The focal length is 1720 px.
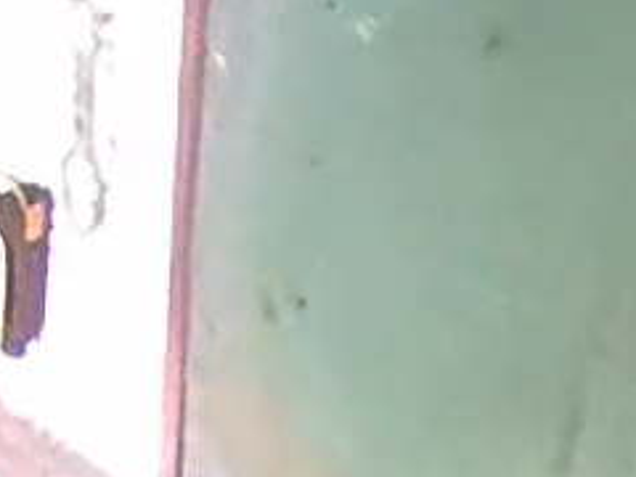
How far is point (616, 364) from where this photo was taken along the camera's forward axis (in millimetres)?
766

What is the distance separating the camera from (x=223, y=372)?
104.6 cm

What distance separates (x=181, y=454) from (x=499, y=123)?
40.1 centimetres

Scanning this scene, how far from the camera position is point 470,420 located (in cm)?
89.5

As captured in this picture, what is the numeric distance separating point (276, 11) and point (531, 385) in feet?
0.751

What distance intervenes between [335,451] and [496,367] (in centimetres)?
17.0

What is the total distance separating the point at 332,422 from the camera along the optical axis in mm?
985

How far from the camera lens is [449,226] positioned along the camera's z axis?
0.841 m

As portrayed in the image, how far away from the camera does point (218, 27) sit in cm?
91.9

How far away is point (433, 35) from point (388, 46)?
0.031m

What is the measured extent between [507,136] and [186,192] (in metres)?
0.257

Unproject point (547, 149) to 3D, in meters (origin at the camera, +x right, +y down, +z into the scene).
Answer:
(0.102, -0.039, 0.780)

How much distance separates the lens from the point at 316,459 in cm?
100.8

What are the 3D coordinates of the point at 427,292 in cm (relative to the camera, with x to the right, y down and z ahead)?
(5.5, 2.7, 87.0)

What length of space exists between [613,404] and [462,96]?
0.510 feet

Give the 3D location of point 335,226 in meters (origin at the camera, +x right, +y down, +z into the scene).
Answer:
(0.009, -0.006, 0.903)

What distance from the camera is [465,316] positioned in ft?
2.816

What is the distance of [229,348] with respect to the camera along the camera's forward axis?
1.030 m
